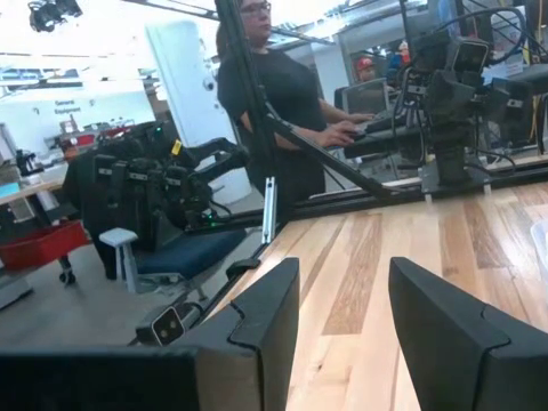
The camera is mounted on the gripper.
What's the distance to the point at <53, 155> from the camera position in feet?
about 12.3 feet
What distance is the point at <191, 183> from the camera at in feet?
about 3.1 feet
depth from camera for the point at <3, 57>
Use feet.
about 14.7 feet
